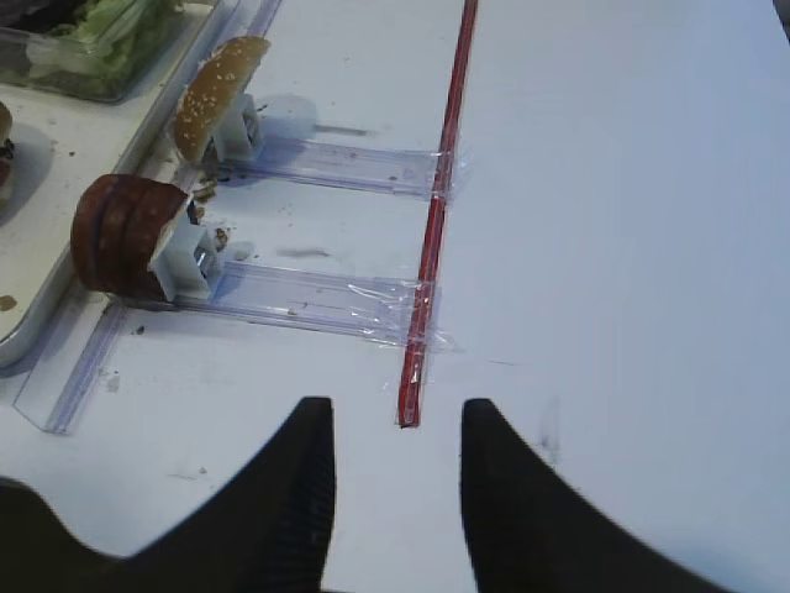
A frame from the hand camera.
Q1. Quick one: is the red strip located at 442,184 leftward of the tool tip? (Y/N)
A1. N

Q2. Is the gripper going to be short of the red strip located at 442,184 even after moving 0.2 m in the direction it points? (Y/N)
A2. Y

